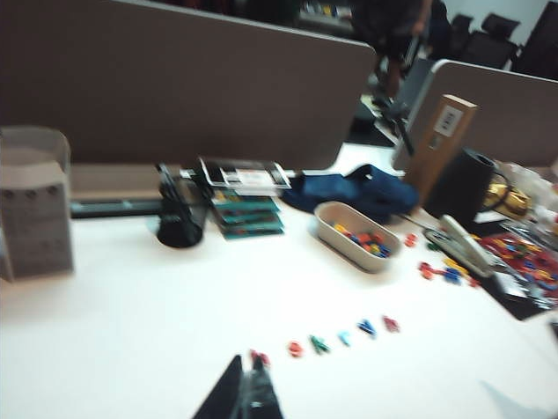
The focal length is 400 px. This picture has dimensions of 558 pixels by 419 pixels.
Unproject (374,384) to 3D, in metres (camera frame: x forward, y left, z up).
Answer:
(0.564, -0.135, -0.247)

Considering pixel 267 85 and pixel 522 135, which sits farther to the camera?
pixel 522 135

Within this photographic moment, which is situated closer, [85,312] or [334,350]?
[85,312]

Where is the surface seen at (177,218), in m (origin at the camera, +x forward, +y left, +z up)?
(0.682, 0.173, -0.016)

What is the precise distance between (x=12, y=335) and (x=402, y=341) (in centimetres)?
55.0

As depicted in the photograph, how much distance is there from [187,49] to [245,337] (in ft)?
1.650

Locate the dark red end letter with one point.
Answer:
[265, 359]

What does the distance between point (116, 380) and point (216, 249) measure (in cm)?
28.3

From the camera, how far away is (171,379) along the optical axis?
49.8cm

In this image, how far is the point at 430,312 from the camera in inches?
28.37

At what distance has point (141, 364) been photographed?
0.504 m

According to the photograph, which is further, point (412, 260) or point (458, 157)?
point (458, 157)

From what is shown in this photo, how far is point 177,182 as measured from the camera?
69.3 centimetres

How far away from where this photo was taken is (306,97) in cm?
88.4

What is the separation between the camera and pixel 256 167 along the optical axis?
2.799ft

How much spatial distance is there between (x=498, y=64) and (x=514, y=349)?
341.3cm

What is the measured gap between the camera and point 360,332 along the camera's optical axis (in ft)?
2.093

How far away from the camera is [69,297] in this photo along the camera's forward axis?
22.08 inches
